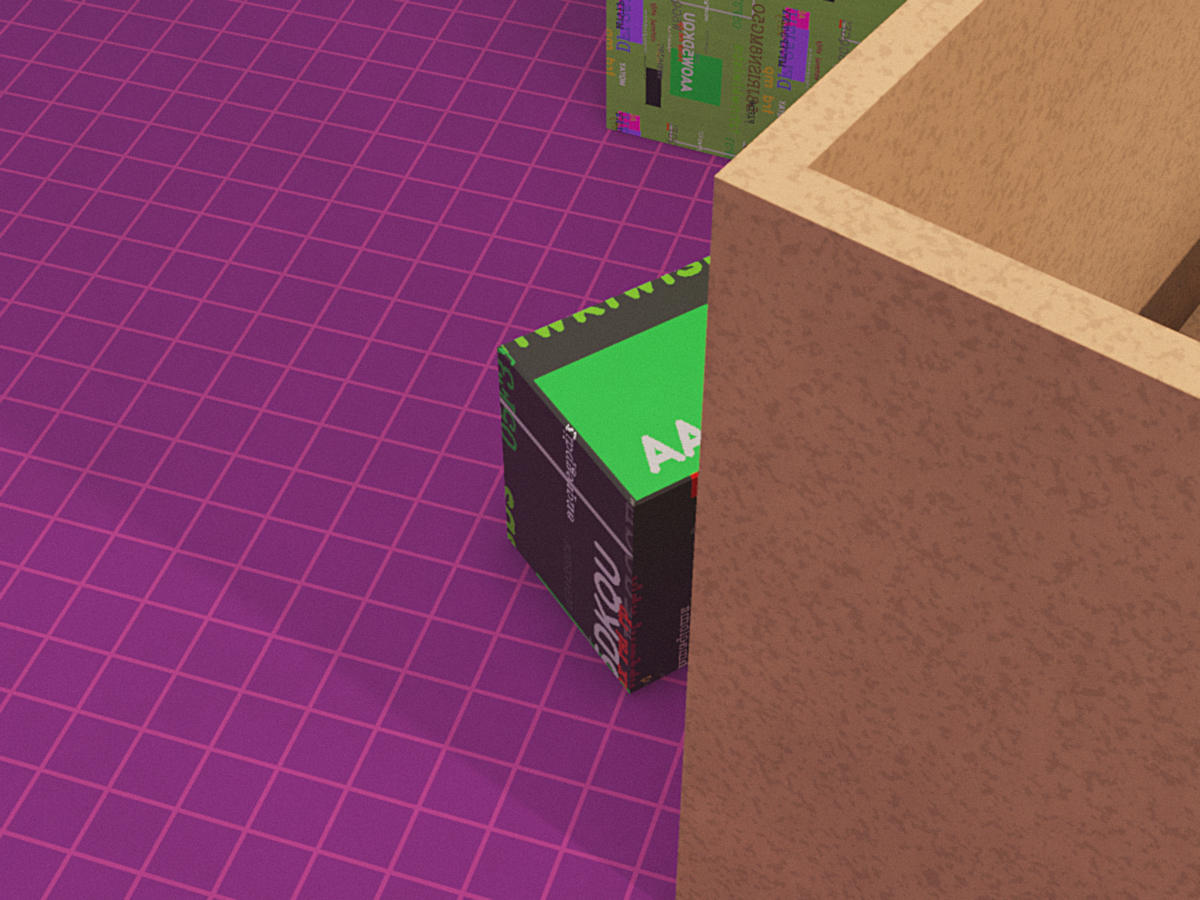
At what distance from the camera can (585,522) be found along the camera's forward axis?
0.47 m

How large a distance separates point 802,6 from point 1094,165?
186 mm

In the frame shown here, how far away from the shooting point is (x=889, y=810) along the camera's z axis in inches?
14.61

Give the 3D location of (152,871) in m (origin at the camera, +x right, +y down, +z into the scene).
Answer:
(-0.106, 0.100, 0.463)

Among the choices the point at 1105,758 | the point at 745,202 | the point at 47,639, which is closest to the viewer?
the point at 745,202

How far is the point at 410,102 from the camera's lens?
667mm

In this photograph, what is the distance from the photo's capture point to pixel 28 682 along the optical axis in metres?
0.50

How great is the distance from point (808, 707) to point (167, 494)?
0.794ft

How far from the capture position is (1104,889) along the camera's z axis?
344 mm

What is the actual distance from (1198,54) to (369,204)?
0.28 meters

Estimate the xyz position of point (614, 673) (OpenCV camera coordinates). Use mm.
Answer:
(4, 57, 501)

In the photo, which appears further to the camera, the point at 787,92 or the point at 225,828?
the point at 787,92

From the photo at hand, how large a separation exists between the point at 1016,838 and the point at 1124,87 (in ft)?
0.55

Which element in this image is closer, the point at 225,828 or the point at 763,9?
the point at 225,828

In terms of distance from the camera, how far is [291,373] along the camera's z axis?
1.894 feet

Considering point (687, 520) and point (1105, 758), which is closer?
point (1105, 758)

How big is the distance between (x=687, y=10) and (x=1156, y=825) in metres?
0.35

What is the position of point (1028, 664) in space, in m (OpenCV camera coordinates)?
(0.070, 0.035, 0.319)

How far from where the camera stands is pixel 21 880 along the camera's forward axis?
461 mm

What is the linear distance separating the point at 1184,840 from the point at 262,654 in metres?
0.26

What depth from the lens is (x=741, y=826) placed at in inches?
16.15

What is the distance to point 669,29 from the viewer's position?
61.7 centimetres

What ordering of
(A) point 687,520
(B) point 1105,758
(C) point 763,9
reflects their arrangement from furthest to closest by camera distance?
1. (C) point 763,9
2. (A) point 687,520
3. (B) point 1105,758
